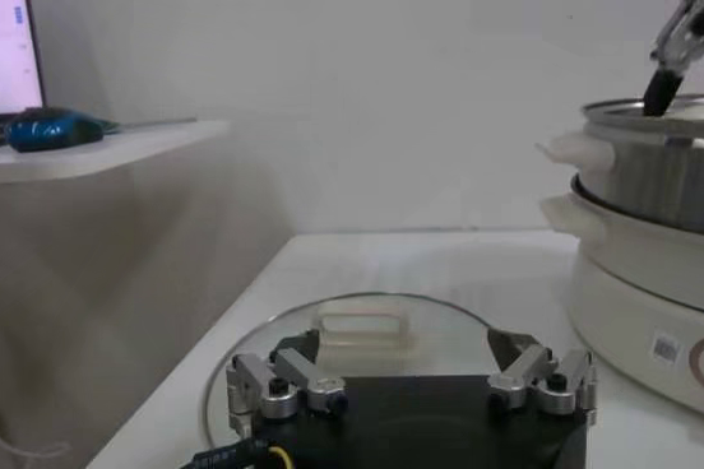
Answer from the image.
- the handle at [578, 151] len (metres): 0.056
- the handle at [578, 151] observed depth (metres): 0.339
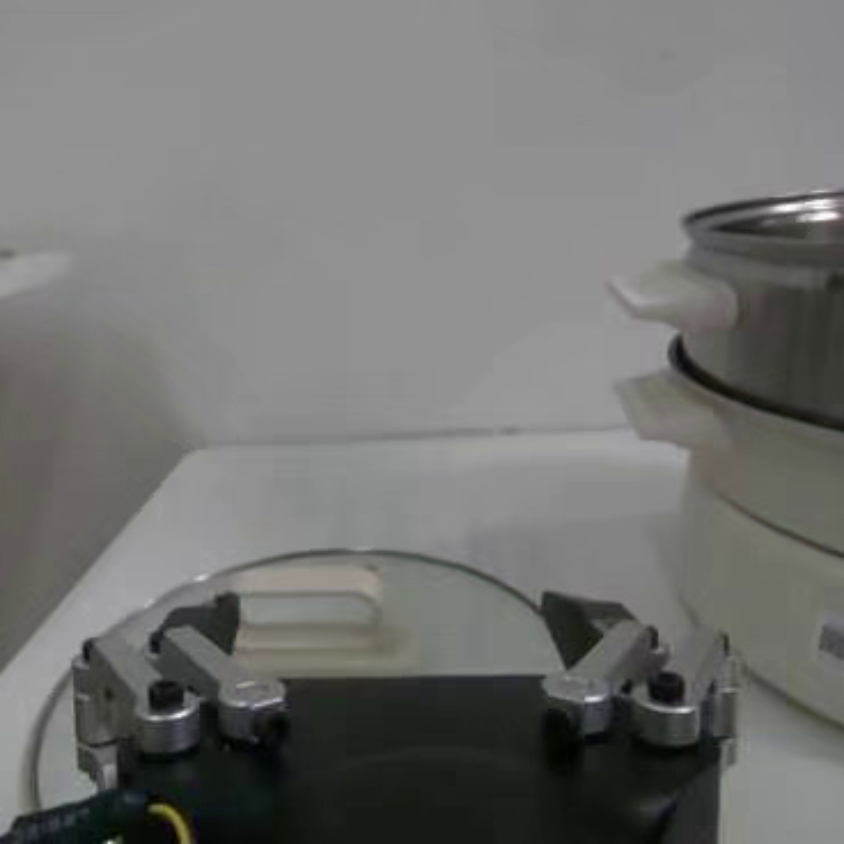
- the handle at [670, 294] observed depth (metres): 0.352
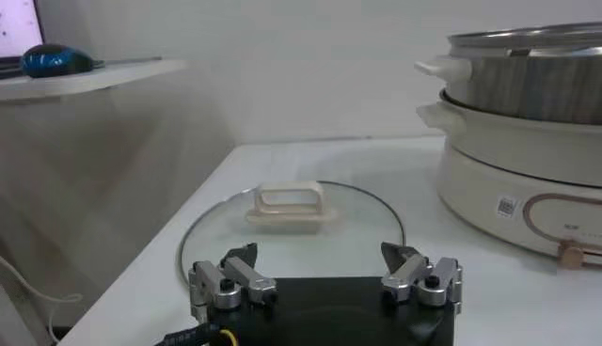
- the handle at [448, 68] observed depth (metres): 0.341
